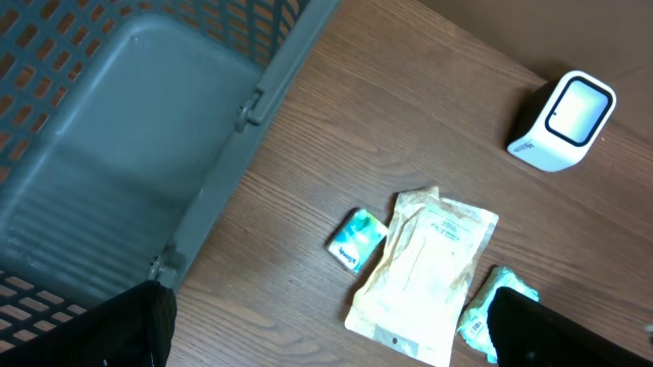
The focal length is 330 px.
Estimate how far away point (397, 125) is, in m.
0.50
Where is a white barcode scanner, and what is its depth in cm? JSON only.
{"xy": [569, 107], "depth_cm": 45.8}
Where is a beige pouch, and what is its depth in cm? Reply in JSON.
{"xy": [409, 300], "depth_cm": 43.6}
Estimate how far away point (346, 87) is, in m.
0.50
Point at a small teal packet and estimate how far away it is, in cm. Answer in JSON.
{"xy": [361, 233], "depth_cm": 44.0}
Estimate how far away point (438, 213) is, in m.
0.45
